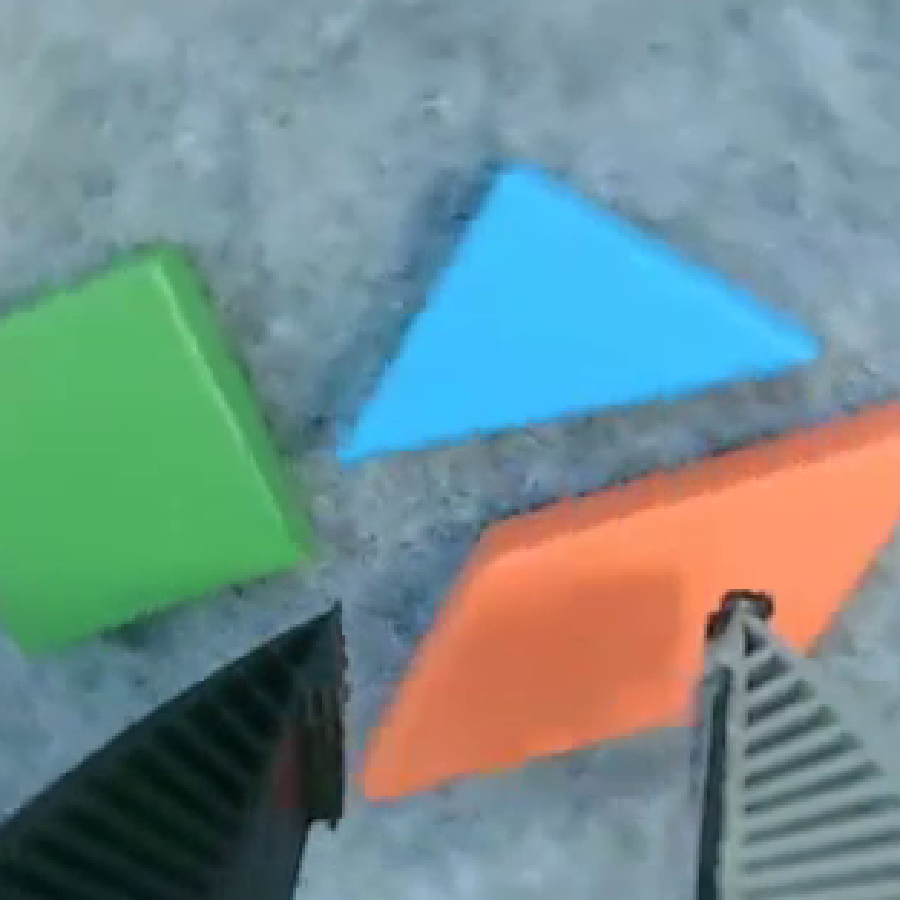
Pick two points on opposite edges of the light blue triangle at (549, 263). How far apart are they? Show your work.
Actual size ≈ 2.4 cm
Opposite edges: (529, 167), (580, 412)
Size in the image = √((580 − 529)² + (412 − 167)²) = 250 px
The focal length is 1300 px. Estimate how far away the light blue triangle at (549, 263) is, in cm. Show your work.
Distance = focal length × actual size / size in the image = 1300 × 2.4 / 250 = 12.5 cm
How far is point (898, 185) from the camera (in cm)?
12.6
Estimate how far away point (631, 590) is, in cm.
13.6
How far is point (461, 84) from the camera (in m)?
0.13
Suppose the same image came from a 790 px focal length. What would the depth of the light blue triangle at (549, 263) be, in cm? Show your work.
Distance = focal length × actual size / size in the image = 790 × 2.4 / 250 = 7.6 cm
